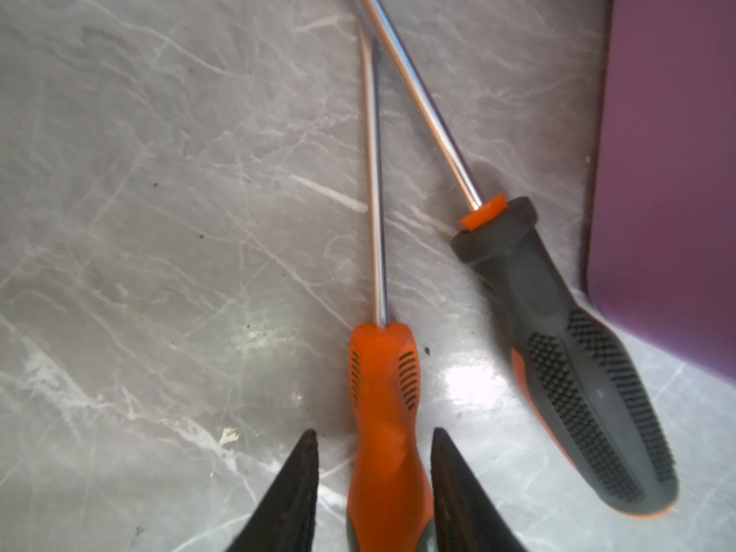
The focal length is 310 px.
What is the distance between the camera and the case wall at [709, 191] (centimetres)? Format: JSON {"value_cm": 6.3}
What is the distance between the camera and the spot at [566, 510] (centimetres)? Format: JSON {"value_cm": 11.9}
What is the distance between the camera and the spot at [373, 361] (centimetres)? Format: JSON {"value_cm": 9.2}
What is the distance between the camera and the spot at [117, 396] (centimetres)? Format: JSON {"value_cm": 11.5}
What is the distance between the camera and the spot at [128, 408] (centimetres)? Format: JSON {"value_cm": 11.6}
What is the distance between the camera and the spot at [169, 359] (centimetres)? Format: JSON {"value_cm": 11.3}
